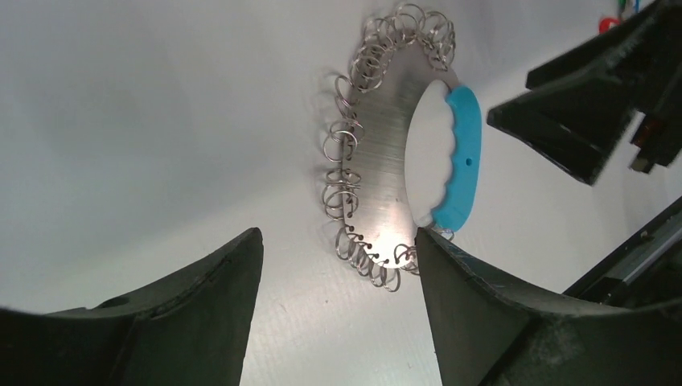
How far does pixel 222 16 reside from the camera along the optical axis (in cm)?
19.8

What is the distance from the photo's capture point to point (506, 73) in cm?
29.9

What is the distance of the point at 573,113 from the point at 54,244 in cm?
27.9

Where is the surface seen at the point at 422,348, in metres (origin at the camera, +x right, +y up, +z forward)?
(0.061, -0.119, 0.269)

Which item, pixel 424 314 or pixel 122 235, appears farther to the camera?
pixel 424 314

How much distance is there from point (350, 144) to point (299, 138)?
1.41 inches

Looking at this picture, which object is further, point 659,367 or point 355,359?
point 355,359

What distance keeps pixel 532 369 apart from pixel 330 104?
0.195m

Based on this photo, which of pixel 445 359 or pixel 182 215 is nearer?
pixel 445 359

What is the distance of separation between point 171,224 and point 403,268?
15.9 centimetres

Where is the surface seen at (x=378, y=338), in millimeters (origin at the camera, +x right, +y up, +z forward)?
(25, -104, 251)

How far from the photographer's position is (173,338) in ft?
0.233

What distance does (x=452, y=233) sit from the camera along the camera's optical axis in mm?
278

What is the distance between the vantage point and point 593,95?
17.7 centimetres

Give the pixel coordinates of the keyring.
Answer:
(378, 160)

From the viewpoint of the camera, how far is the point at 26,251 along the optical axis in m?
0.163

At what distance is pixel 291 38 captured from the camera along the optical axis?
0.216 m

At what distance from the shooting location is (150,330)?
63mm
